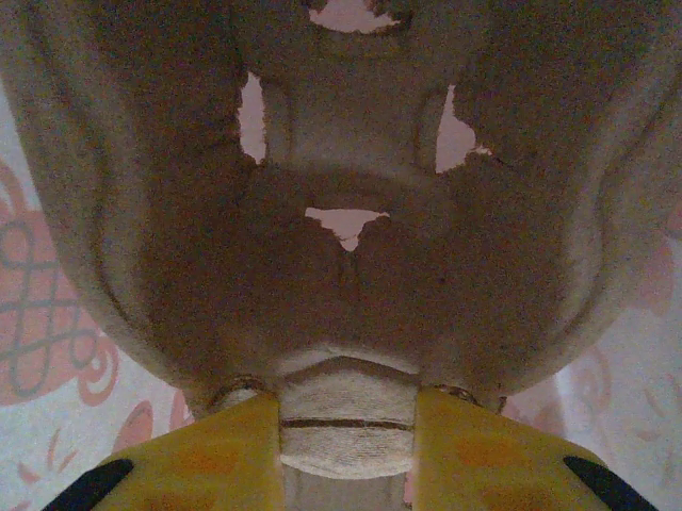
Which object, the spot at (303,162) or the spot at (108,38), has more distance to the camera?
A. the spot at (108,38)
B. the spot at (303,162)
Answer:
B
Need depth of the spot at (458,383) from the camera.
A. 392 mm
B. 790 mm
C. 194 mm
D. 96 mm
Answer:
D
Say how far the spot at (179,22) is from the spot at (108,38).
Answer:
15 mm
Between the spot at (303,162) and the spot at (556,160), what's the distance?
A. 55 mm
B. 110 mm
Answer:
A
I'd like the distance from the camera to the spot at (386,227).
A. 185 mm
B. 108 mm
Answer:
B
